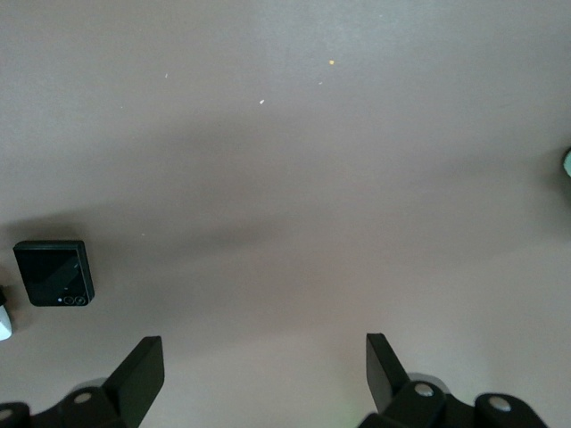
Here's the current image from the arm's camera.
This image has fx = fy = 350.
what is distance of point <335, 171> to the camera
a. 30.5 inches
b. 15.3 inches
b
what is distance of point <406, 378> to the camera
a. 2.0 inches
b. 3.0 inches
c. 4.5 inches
c
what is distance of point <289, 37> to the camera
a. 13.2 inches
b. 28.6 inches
a
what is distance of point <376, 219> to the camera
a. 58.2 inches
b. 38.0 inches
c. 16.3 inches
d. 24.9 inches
c
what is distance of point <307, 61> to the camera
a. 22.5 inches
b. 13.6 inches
b
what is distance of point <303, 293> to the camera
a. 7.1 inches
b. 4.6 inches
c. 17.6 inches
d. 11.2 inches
c
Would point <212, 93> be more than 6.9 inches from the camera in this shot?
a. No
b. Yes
b
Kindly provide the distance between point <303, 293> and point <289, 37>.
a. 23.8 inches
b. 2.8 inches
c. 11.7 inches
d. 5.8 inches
c
